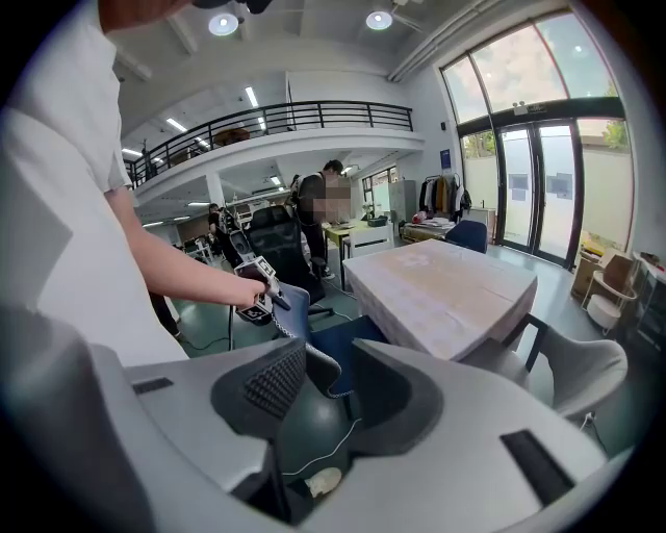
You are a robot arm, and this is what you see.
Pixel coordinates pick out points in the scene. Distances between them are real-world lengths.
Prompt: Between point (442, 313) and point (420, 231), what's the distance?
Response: 3.20 meters

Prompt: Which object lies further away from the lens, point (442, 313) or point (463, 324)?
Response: point (442, 313)

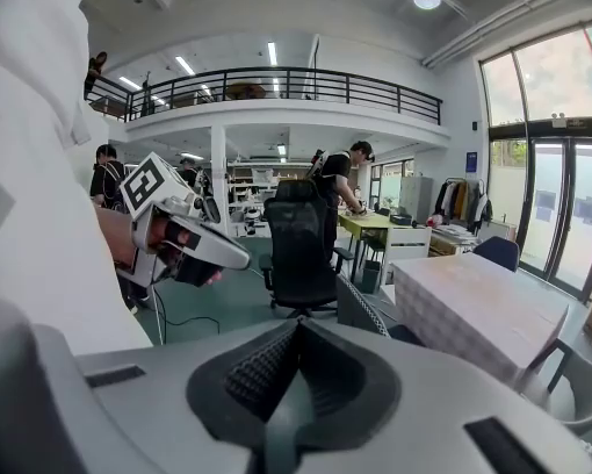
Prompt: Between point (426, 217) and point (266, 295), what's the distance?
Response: 4.65 meters

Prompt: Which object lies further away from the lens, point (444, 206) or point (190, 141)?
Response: point (190, 141)

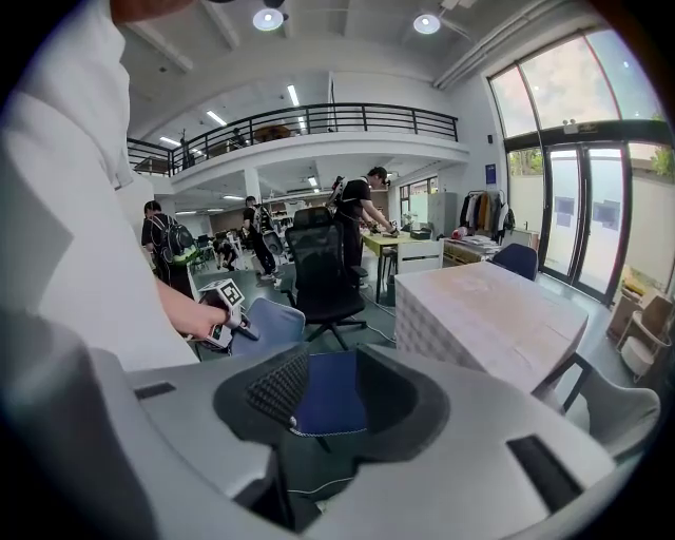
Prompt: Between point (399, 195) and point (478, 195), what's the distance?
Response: 2.77 meters

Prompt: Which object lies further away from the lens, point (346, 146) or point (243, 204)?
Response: point (243, 204)

